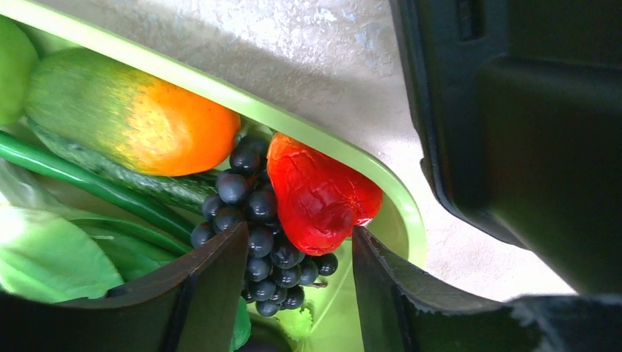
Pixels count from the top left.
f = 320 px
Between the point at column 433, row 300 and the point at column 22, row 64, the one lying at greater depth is the point at column 22, row 64.
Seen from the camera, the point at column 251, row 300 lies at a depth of 19.8 cm.
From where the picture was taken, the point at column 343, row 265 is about 25.0 cm away.
